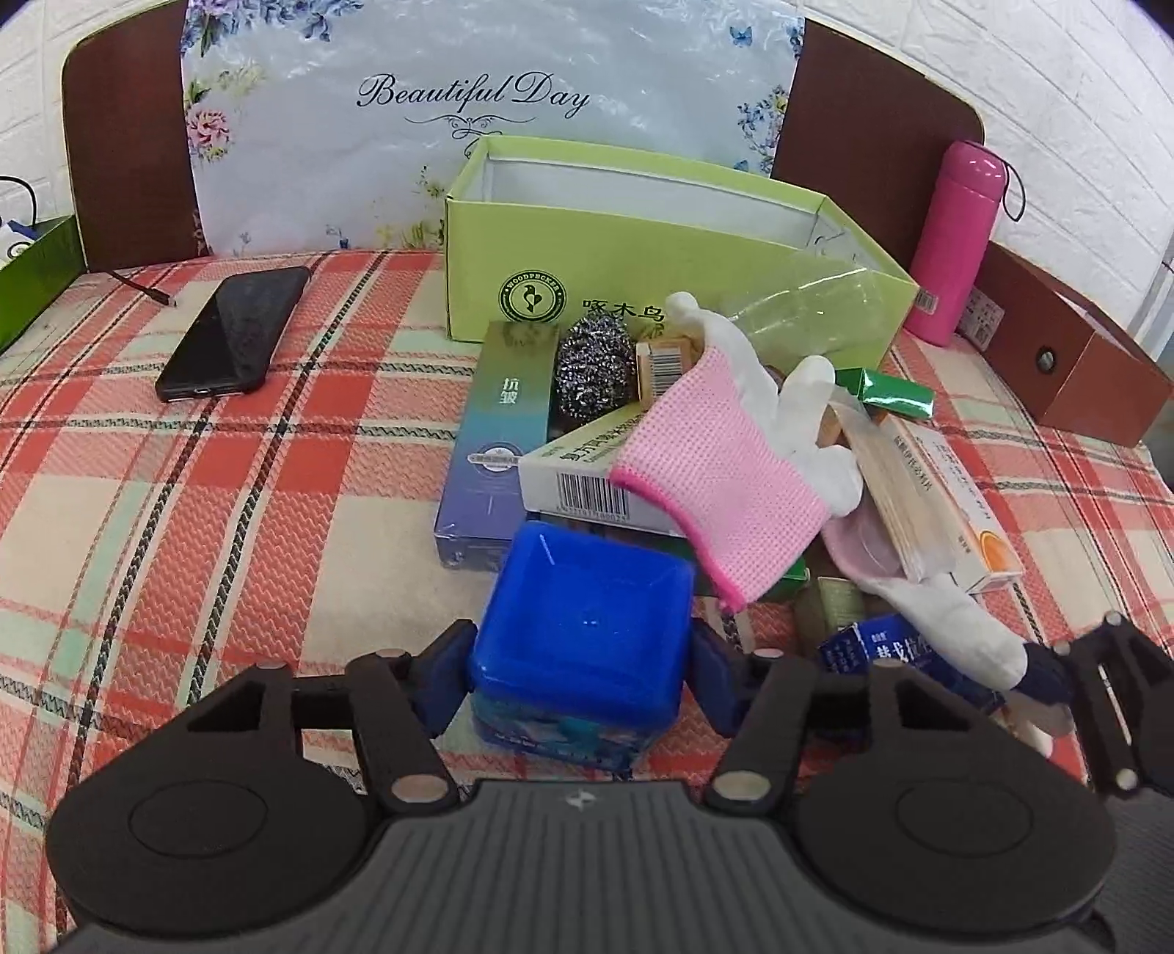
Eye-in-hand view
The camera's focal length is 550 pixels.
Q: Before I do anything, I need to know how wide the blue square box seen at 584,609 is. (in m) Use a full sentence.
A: The width across the blue square box seen at 584,609 works out to 0.051 metres.
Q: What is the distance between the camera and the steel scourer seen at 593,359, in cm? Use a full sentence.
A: The steel scourer seen at 593,359 is at a depth of 25.0 centimetres.
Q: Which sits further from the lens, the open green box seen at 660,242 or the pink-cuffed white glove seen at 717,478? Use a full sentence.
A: Of the pink-cuffed white glove seen at 717,478 and the open green box seen at 660,242, the one with the larger depth is the open green box.
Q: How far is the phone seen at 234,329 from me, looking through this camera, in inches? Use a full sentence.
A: The distance between the lens and the phone seen at 234,329 is 10.9 inches.
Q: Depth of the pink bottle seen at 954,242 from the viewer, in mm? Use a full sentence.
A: The camera sees the pink bottle seen at 954,242 at a depth of 353 millimetres.
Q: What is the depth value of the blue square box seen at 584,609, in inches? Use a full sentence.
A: Along the camera's viewing axis, the blue square box seen at 584,609 is 5.5 inches out.
